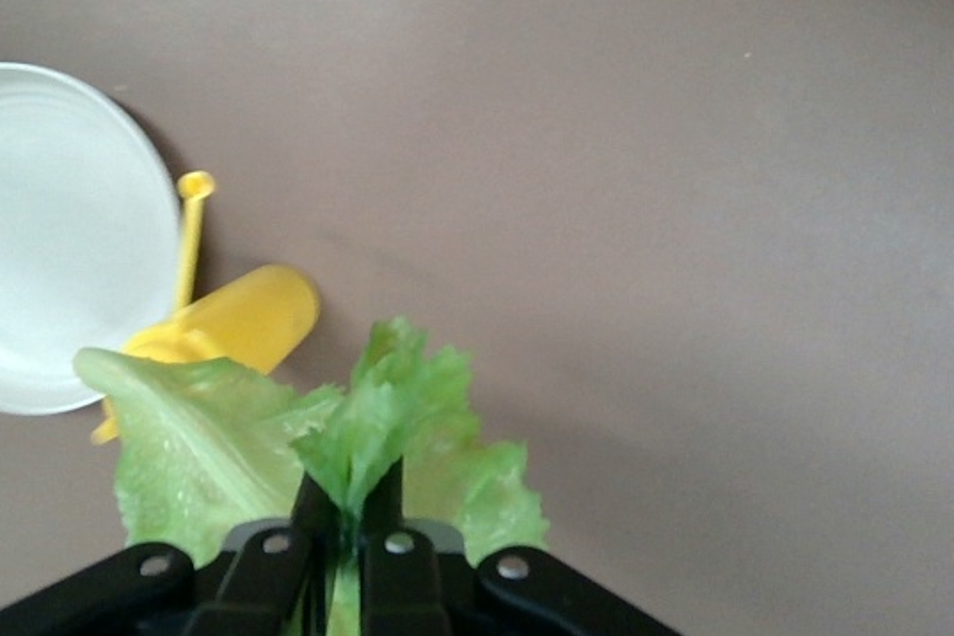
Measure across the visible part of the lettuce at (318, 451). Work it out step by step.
True size ≈ 8.5 cm
Opposite edges: (116, 471), (478, 436)
Size in pixels = sqrt((478 - 116)^2 + (471 - 436)^2) = 364 px
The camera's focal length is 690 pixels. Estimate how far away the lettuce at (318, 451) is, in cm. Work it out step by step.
Depth = focal length * true size / size in pixels = 690 * 8.5 / 364 = 16.1 cm
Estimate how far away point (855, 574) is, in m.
0.38
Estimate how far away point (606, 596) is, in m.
0.10
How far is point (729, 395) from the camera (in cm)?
37.0
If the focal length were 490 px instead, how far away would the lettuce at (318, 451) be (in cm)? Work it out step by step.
Depth = focal length * true size / size in pixels = 490 * 8.5 / 364 = 11.4 cm
